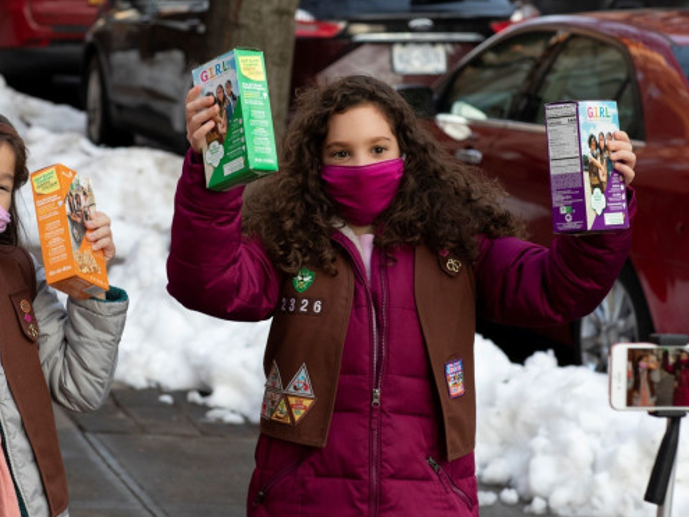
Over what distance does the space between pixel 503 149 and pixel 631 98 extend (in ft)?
4.00

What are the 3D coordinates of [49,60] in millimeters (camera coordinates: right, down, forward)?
(-2871, -1923, 29431)

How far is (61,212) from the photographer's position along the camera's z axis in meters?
5.64

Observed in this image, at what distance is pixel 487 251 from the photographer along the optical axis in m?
6.27

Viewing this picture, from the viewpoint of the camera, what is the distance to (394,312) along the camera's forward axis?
5.91 metres

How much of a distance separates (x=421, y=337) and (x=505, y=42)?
9.20 meters

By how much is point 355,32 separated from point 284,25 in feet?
10.3

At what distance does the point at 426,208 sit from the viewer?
19.7ft

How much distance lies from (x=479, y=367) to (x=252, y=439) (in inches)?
41.4

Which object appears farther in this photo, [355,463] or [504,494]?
[504,494]

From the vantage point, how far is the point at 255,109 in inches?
206

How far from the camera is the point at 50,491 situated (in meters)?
5.79

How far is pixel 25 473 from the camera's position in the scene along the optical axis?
225 inches

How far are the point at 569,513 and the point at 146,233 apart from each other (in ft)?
21.7

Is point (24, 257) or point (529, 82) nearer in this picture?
point (24, 257)

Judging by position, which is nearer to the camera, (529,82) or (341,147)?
(341,147)

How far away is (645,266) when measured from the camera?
1189cm

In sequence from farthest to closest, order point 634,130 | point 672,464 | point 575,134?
point 634,130 > point 672,464 > point 575,134

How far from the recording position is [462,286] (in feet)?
20.0

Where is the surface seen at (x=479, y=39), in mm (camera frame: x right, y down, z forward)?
(840, -1360, 18868)

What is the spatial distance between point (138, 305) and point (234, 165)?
8328 mm

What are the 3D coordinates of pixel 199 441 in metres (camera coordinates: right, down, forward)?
(-0.54, 0.68, 11.24)

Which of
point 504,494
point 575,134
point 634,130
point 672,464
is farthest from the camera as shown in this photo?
point 634,130
